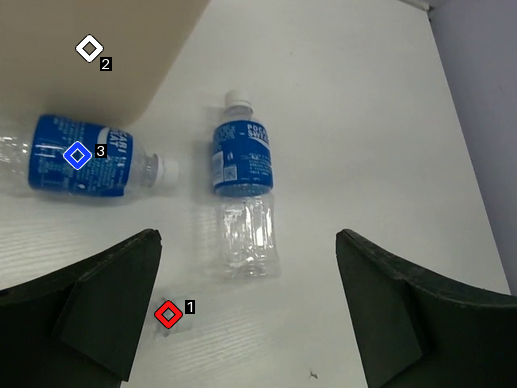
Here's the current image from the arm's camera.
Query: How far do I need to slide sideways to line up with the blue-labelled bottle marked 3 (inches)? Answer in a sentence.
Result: Measured sideways from the fingers, the position of the blue-labelled bottle marked 3 is 5.1 in to the left.
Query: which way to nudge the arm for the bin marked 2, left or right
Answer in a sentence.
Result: Compared with the jaws, the bin marked 2 is off to the left.
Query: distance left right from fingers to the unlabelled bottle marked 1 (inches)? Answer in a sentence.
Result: The left-right offset of the unlabelled bottle marked 1 with respect to the end effector is 2.8 in to the left.
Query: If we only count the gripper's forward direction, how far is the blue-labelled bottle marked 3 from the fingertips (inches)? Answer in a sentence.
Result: Measured along the approach axis, the fingertips are short of the blue-labelled bottle marked 3 by 3.6 in.
